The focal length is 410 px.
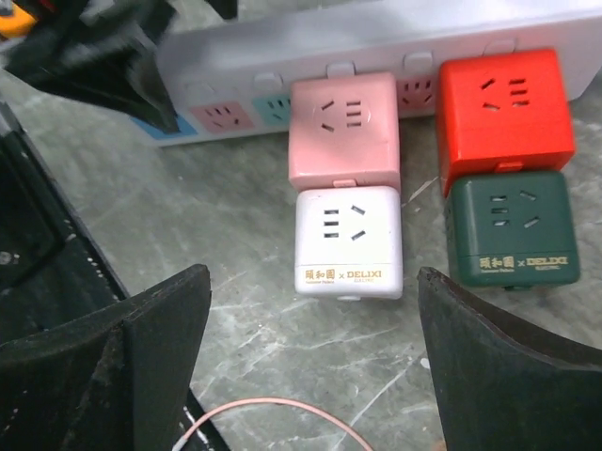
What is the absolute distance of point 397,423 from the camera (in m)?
0.245

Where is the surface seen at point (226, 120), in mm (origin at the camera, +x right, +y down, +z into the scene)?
(-49, -70, 274)

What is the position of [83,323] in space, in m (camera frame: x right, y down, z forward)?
(-0.049, 0.022, 0.095)

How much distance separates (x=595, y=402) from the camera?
0.156ft

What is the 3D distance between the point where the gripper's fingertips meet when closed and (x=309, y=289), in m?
0.070

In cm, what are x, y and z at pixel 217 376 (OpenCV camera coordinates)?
(-5.6, 10.1, 27.8)

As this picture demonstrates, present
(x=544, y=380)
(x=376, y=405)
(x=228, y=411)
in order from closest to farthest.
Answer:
(x=544, y=380) < (x=376, y=405) < (x=228, y=411)

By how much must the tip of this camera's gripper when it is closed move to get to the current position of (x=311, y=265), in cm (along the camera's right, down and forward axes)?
(0.2, 0.3, 6.8)

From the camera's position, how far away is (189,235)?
0.300m

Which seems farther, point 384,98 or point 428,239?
point 428,239

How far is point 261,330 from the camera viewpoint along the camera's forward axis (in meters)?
0.276

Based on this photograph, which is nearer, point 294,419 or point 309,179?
point 309,179

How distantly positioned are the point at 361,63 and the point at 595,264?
18.2 centimetres

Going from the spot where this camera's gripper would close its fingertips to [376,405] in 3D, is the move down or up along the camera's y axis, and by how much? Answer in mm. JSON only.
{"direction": "down", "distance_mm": 94}

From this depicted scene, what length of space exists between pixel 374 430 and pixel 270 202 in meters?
0.163

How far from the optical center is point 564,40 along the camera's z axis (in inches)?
7.66

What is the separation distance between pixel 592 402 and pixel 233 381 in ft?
0.833

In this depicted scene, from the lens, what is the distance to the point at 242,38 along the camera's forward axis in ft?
0.737

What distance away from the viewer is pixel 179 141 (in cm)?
30.7

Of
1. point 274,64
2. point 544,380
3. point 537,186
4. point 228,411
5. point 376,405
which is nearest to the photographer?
point 544,380

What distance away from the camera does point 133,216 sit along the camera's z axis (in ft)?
1.030

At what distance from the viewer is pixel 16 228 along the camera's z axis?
0.326 meters

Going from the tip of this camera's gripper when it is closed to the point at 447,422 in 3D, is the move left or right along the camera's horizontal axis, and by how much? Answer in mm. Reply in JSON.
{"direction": "right", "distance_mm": 36}

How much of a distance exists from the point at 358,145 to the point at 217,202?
0.128 m

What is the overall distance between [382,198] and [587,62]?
135mm

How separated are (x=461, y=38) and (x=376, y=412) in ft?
0.717

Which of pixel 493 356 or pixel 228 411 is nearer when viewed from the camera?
pixel 493 356
